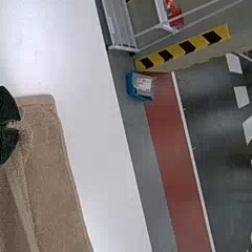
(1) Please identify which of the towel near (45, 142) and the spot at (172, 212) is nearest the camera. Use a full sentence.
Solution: Looking at the towel near (45, 142) and the spot at (172, 212), what sits nearer the lens is the towel near (45, 142).
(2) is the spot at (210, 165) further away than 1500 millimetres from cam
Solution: Yes
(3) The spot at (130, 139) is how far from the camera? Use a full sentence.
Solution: Measured from the camera, the spot at (130, 139) is 191 centimetres away.
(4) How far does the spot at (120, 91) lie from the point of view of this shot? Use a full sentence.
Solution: The distance from the camera to the spot at (120, 91) is 191 centimetres.
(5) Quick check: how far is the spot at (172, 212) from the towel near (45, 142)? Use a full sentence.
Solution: The straight-line distance between the spot at (172, 212) and the towel near (45, 142) is 222 centimetres.
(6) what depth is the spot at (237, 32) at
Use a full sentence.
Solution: The spot at (237, 32) lies at roughly 174 centimetres from the camera.
